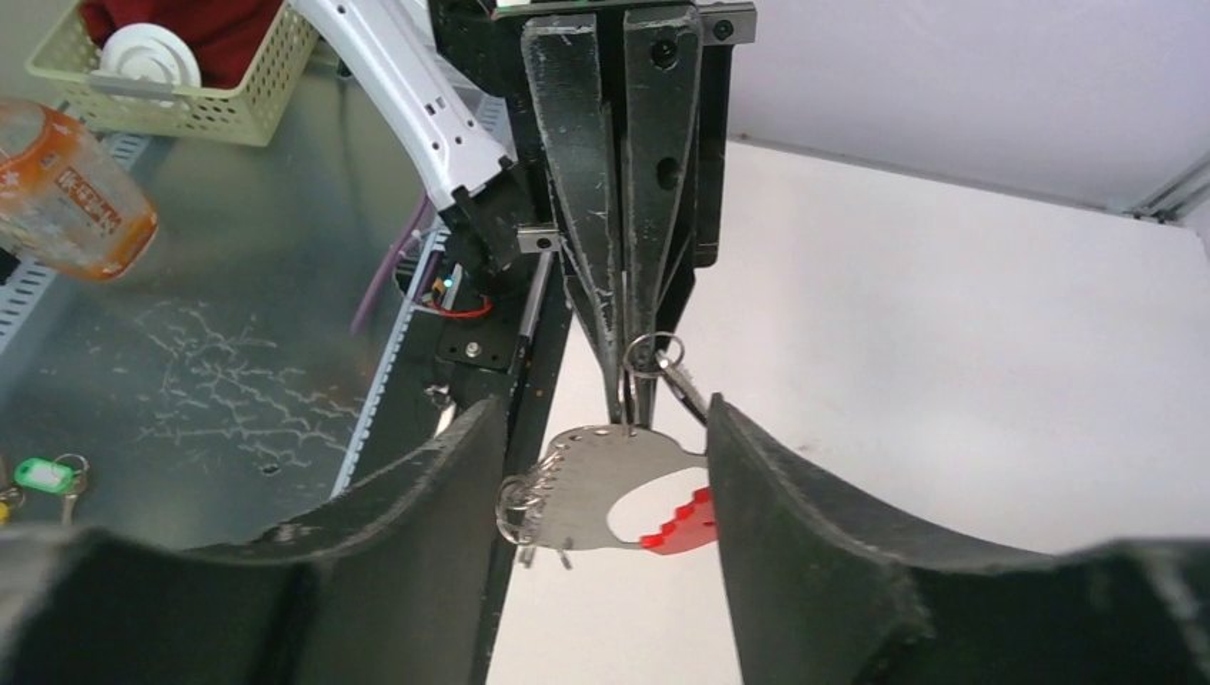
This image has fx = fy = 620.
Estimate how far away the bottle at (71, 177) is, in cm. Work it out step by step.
True size ≈ 11.7 cm
Endpoints: (33, 255), (92, 136)
Apparent size = √((92 − 33)² + (255 − 136)²) = 133 px
Distance from the camera = focal length × true size ÷ apparent size = 620 × 11.7 ÷ 133 = 54.5 cm
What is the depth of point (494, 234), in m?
0.49
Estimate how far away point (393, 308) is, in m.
0.60
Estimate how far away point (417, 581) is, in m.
0.08
